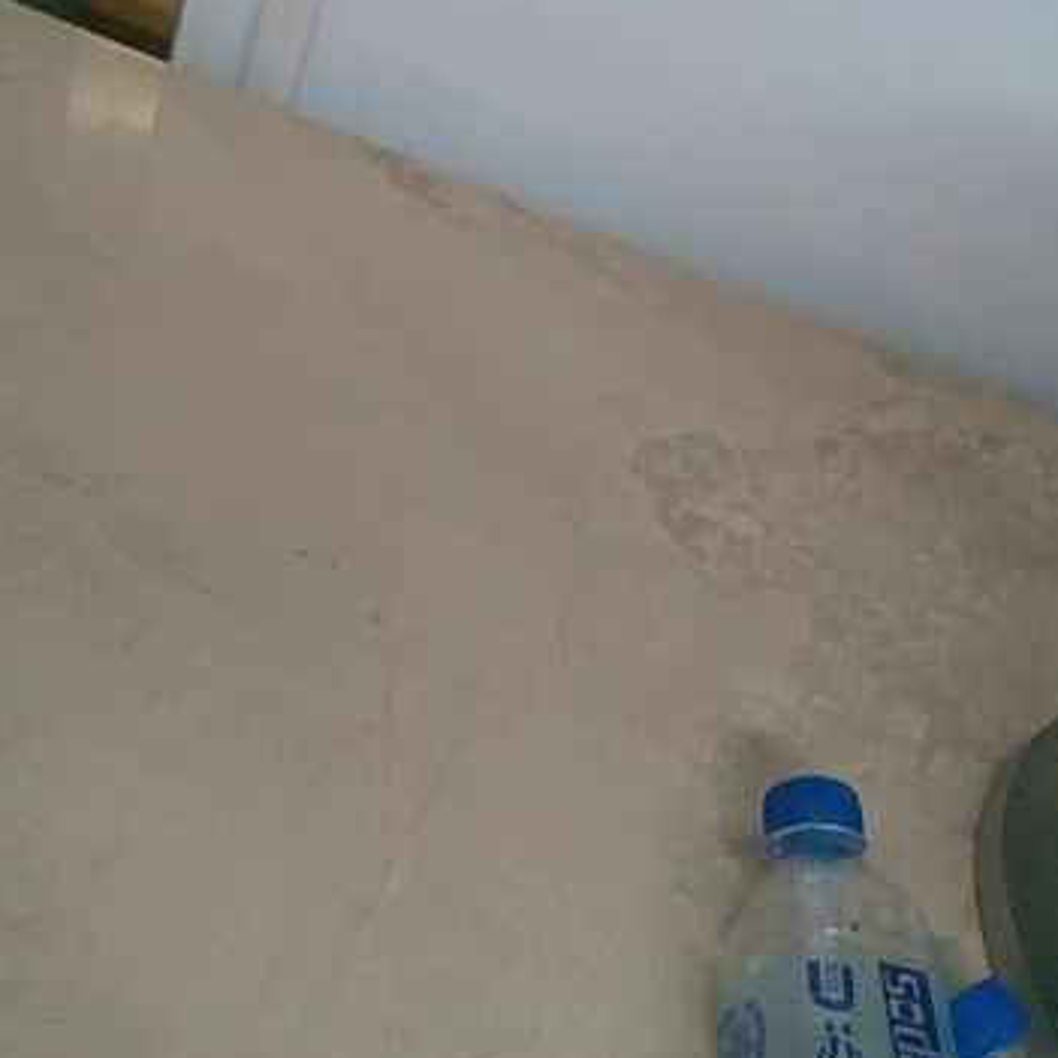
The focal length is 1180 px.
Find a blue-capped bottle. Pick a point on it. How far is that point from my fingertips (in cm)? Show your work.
Where the fingertips would meet: at (522, 846), depth: about 9.4 cm
Blue-capped bottle: at (836, 1035), depth: about 31.5 cm
Forward = object depth - fingertip depth = 31.5 - 9.4 = 22.1 cm
Right of the fingertips: about 8.7 cm
Down from the fingertips: about 13.2 cm
Straight-line distance = sqrt(forward^2 + right^2 + down^2) = sqrt(22.1^2 + 8.7^2 + 13.2^2) = 27.2 cm
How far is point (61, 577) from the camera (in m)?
0.373
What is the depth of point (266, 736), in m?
0.366
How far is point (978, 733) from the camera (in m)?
0.480
